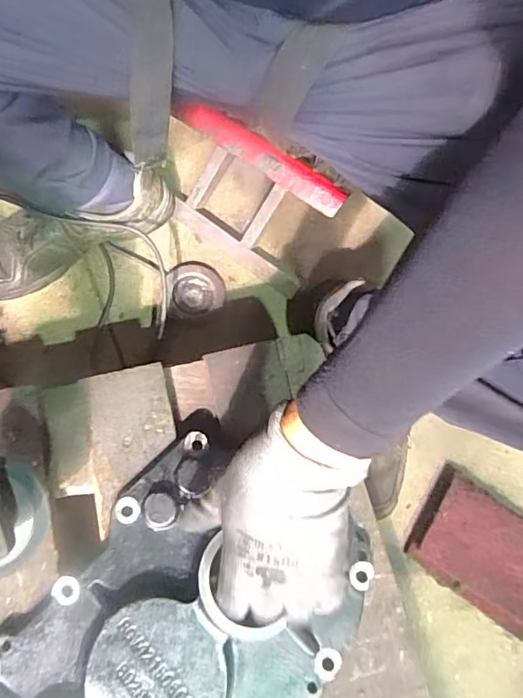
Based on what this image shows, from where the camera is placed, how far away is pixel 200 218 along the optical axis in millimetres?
690

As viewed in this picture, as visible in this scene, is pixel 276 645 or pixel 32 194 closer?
pixel 276 645

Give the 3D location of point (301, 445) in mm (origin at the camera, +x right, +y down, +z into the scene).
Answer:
(22, 60, 327)

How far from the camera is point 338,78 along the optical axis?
0.32 meters

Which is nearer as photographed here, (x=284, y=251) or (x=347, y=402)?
(x=347, y=402)

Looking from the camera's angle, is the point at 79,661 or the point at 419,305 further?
the point at 79,661

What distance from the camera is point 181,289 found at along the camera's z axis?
26.57 inches

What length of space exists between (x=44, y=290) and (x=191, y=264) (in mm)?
203

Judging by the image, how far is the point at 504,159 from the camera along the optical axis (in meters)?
0.24

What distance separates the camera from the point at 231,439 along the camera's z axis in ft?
1.62

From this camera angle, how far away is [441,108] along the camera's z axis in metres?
0.30

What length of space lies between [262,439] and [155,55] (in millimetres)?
279

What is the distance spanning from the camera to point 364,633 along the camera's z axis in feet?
1.56

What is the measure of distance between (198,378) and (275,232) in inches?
11.55

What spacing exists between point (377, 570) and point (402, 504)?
0.17 m

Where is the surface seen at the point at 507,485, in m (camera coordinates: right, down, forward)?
(0.296, 0.166, 0.683)

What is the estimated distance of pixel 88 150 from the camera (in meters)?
0.53

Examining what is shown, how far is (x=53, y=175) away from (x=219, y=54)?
248mm

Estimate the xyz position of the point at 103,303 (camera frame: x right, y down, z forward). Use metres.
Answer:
(-0.221, -0.064, 0.661)

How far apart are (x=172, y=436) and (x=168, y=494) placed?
2.29 inches

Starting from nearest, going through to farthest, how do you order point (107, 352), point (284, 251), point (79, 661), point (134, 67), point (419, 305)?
point (419, 305) < point (134, 67) < point (79, 661) < point (107, 352) < point (284, 251)

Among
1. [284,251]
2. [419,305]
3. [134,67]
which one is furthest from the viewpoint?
[284,251]

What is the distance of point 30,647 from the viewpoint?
41.6 centimetres
